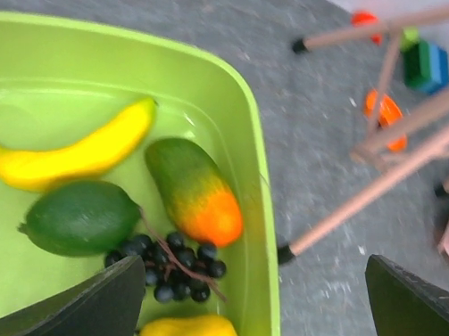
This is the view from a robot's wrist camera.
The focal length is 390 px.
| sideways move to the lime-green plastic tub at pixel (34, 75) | 20 cm left |
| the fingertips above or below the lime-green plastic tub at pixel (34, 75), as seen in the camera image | below |
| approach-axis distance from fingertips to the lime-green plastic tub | 24 cm |
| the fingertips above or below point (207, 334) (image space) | above |
